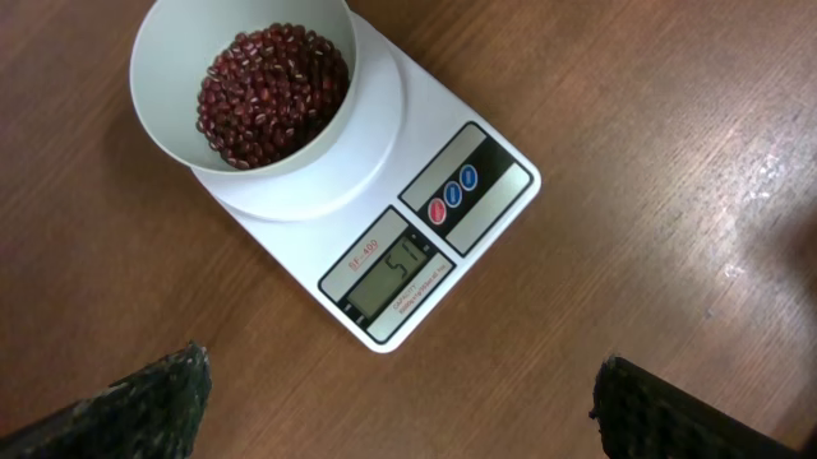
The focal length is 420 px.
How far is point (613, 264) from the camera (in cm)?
26.3
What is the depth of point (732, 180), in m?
0.27
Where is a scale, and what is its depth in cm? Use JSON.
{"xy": [378, 222], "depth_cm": 25.5}
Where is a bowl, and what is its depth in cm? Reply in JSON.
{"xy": [188, 31], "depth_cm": 22.1}
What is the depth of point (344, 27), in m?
0.21
